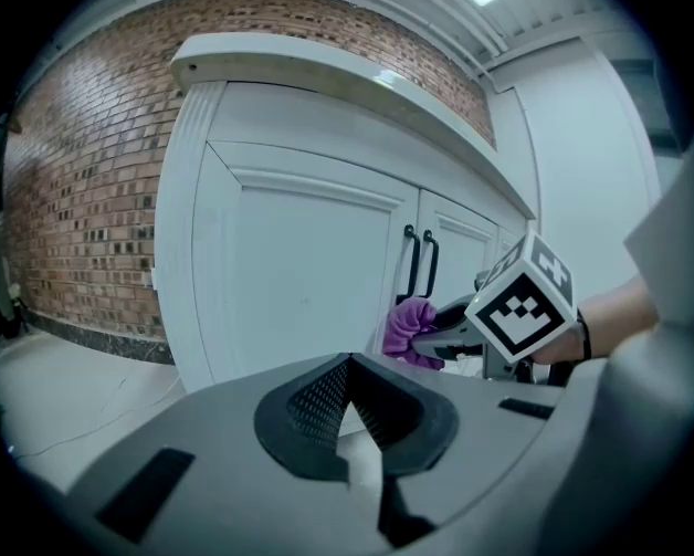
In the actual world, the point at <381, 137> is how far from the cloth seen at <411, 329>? 269 millimetres
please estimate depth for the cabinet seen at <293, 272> 189 millimetres
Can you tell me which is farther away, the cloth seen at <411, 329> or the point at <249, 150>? the cloth seen at <411, 329>
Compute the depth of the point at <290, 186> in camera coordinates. 164 millimetres
